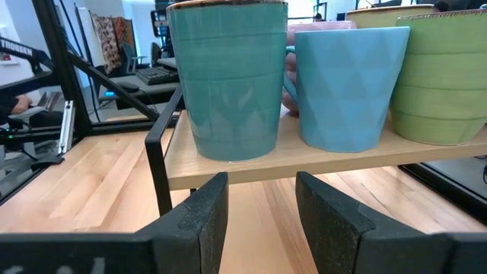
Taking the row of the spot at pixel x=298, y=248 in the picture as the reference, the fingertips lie above it.
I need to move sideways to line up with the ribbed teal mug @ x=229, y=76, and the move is 1.9 cm left.
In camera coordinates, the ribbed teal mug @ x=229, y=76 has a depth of 17.8 cm.
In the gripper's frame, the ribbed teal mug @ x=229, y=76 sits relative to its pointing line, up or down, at 3.5 cm up.
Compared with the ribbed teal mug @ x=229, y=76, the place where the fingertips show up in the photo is lower.
